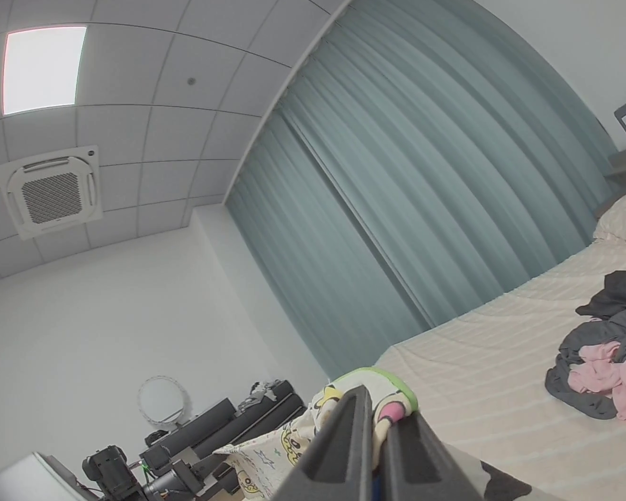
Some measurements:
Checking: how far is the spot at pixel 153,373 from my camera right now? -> 2.234 metres.
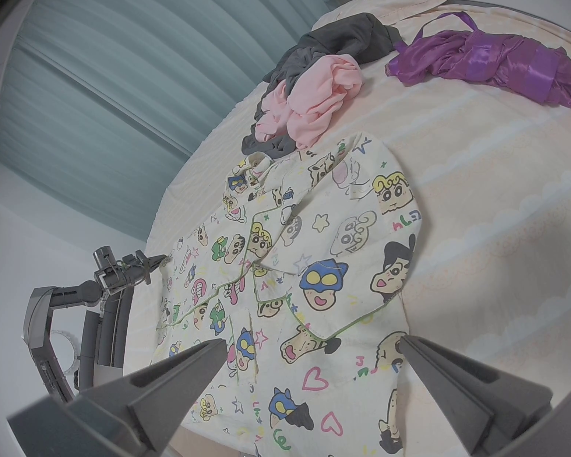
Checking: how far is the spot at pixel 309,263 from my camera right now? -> 0.204 metres.
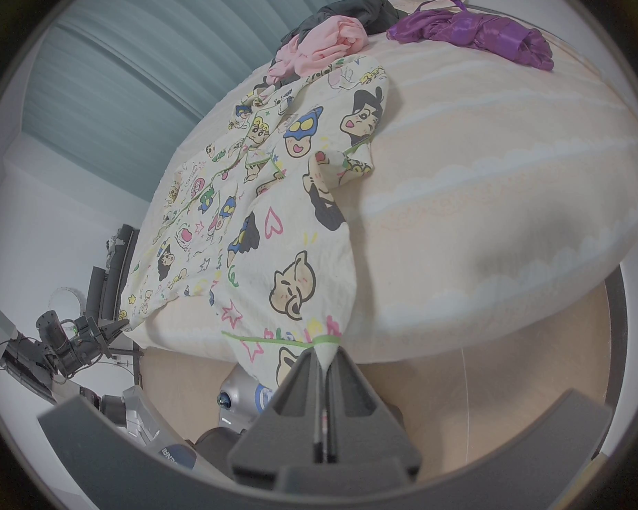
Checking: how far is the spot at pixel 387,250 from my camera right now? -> 0.108 metres.
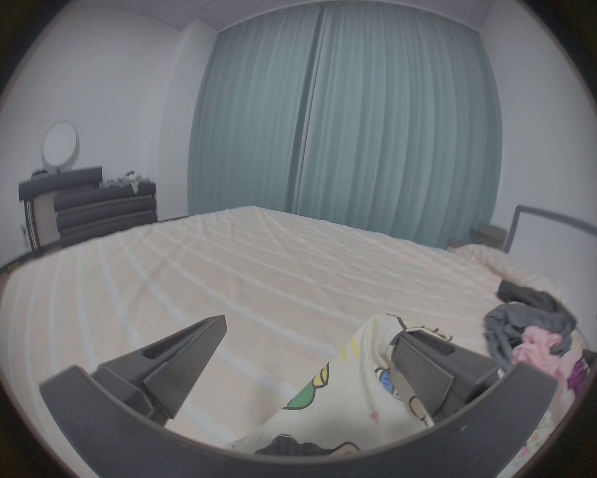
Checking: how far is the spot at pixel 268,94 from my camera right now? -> 1.202 metres.
